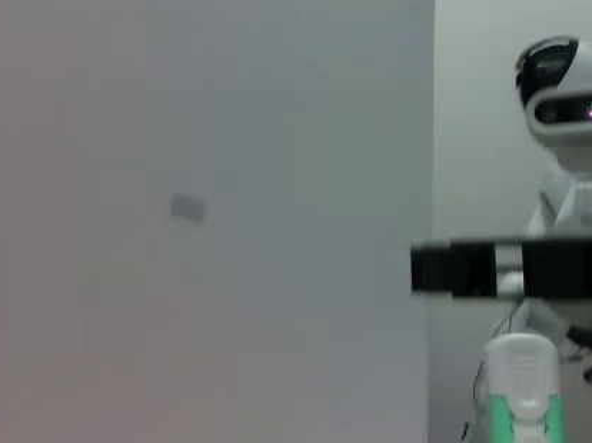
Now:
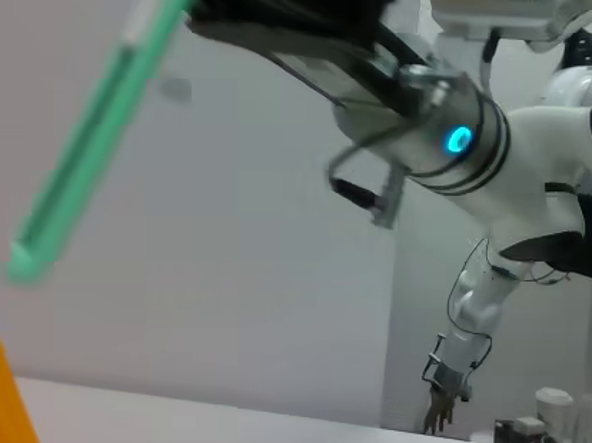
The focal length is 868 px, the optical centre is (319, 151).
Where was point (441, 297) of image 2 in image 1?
[467, 380]
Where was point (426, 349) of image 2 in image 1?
[457, 437]
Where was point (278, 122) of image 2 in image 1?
[296, 235]
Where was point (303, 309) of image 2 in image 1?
[335, 432]
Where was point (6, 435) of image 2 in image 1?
out of view
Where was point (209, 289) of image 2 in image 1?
[234, 417]
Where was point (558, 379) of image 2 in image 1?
out of view
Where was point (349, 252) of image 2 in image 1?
[379, 368]
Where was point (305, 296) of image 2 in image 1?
[336, 418]
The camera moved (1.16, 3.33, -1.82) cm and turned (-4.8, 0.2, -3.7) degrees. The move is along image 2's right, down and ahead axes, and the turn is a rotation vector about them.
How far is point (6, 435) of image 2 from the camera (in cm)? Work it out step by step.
Same point in image 1: out of view, so can't triangulate
Depth by eye ≈ 42.2 cm
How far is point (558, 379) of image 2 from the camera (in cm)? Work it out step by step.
Same point in image 1: out of view, so can't triangulate
Depth by eye ≈ 234.9 cm
